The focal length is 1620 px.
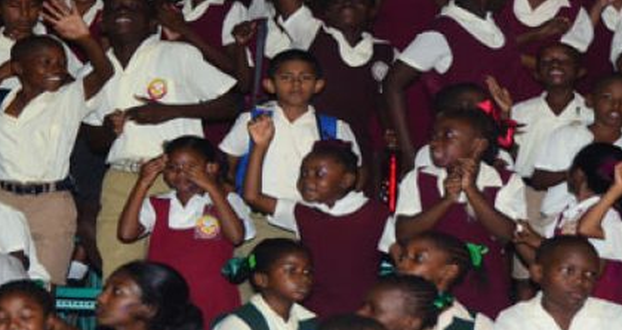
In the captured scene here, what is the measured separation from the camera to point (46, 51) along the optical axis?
728 cm

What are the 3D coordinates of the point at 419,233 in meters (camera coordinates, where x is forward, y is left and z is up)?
(6.38, -0.43, -0.27)

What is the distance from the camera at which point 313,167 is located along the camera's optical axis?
6616 mm

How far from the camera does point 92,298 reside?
703 centimetres

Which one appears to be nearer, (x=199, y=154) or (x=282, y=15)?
(x=199, y=154)

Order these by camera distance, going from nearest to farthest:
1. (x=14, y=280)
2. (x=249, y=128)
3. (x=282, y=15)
(x=14, y=280), (x=249, y=128), (x=282, y=15)

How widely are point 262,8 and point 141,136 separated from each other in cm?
218

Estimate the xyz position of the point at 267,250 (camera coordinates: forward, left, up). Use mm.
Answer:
(6045, 162, -319)

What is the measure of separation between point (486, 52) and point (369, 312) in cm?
246

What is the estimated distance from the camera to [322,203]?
6659 millimetres

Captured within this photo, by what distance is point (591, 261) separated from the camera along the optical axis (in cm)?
600

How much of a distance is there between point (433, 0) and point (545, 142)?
164cm

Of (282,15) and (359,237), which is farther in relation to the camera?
(282,15)

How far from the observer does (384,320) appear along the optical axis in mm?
5638

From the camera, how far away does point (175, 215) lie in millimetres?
6727

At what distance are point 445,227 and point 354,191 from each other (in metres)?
0.48

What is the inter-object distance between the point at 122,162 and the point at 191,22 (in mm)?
1389

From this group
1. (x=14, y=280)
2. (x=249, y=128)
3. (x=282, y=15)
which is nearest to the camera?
(x=14, y=280)

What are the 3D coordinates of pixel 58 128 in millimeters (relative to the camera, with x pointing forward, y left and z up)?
(7238, 1126, 165)

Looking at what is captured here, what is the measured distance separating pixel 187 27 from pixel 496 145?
1.86m

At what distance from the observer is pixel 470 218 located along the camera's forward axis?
6.74 metres

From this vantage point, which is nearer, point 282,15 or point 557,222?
point 557,222

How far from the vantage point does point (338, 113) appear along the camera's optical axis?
7.91 m
